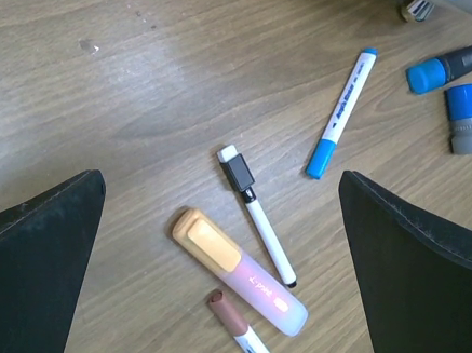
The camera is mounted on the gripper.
From the look of it, the highlighter near (196, 232) is 25.7 centimeters from the camera.
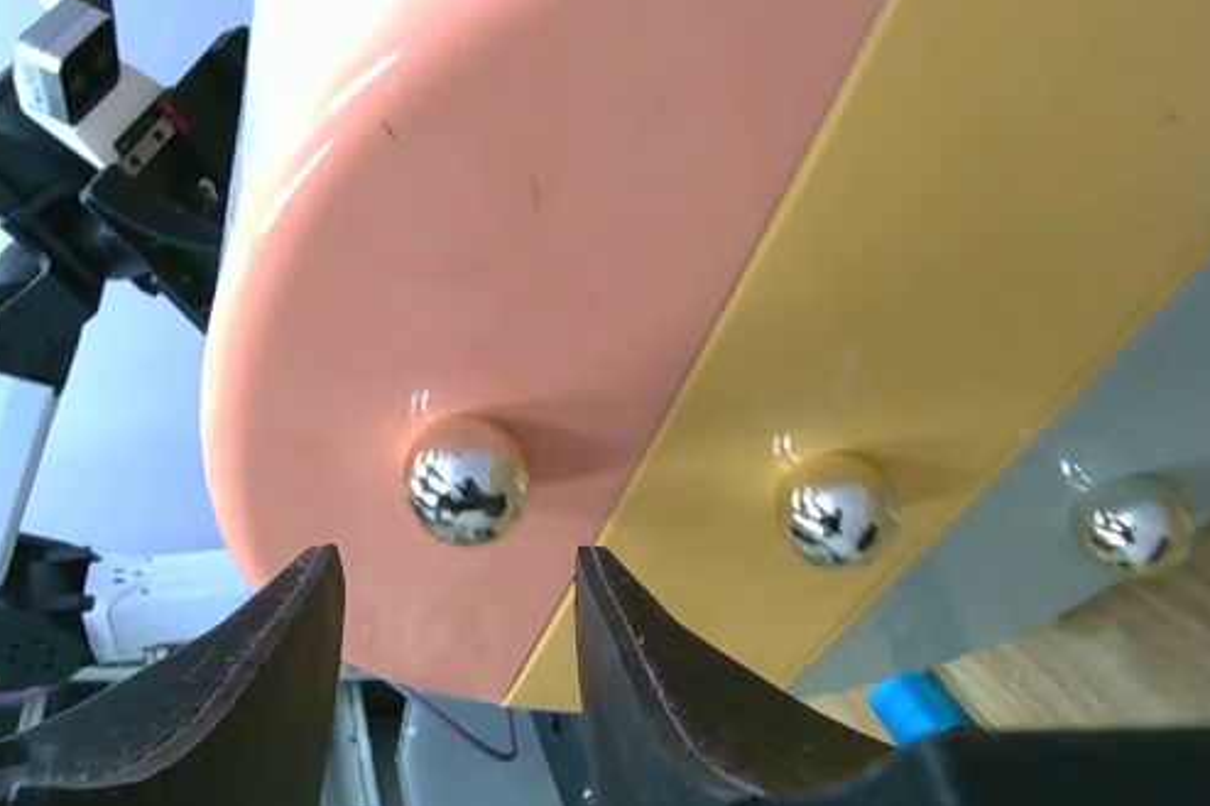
From the look of it, the shiny round knob near (466, 476) is 16.4 centimeters from the camera.
